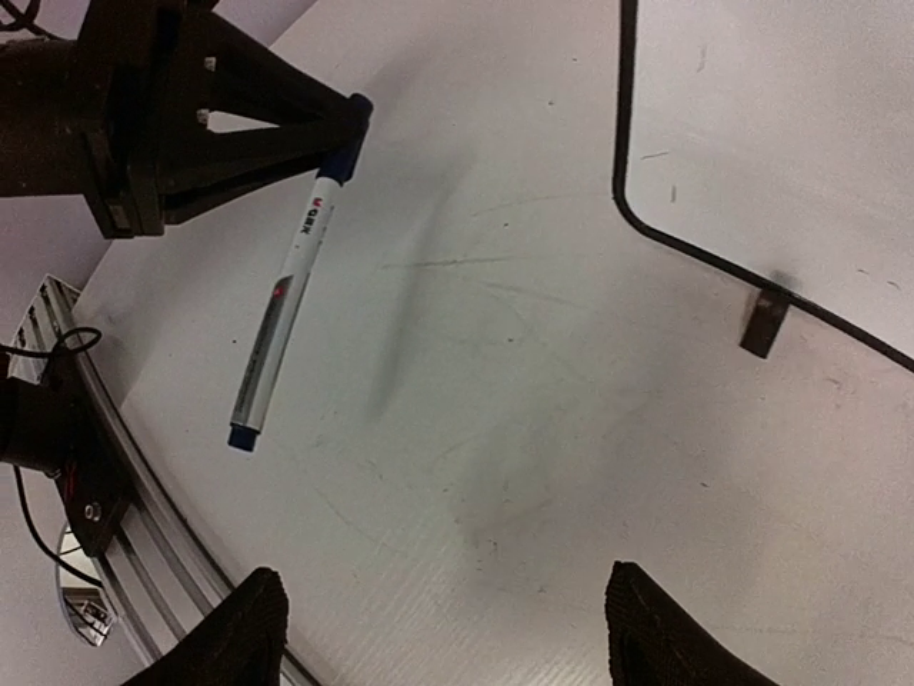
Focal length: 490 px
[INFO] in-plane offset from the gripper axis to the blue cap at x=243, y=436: 6 cm left and 0 cm up.
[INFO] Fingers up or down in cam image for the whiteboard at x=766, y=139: Up.
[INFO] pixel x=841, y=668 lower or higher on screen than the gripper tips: Lower.
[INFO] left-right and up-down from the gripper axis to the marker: 5 cm left and 3 cm up.
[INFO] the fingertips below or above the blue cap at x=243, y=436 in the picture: Below.
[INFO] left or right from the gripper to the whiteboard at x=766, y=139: Right.
